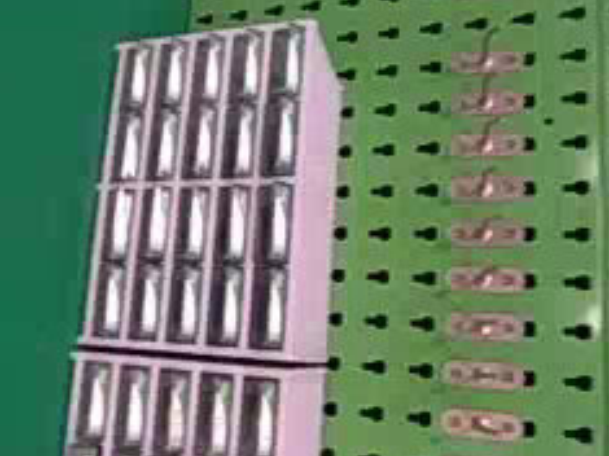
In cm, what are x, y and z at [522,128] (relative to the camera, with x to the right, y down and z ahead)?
(23.5, -10.7, 63.7)

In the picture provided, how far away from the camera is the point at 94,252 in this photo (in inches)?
21.99

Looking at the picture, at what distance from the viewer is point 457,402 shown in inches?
22.99

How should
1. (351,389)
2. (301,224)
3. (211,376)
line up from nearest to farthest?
(211,376)
(301,224)
(351,389)

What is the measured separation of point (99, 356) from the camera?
0.52 meters

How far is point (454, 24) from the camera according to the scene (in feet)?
2.25

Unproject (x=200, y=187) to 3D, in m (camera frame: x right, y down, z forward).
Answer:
(-0.102, -0.039, 0.544)

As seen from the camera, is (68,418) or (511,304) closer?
(68,418)

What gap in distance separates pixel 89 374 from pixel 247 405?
16.5 centimetres

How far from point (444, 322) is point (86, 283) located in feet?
1.24

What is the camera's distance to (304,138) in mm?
543

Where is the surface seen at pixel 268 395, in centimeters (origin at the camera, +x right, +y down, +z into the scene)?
(-3.1, 14.4, 47.2)

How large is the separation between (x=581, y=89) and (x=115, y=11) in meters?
0.51

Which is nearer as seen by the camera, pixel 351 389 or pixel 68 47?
pixel 68 47

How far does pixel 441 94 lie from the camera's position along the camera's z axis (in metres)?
0.67

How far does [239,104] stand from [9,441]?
0.37m

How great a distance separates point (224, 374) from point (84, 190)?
0.24 m

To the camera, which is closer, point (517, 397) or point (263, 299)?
point (263, 299)

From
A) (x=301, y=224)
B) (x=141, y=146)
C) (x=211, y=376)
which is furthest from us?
(x=141, y=146)

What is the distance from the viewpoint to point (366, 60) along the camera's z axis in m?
0.70

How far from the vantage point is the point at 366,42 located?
707 millimetres

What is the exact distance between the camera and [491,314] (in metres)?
0.60

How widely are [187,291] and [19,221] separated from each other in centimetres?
16.2
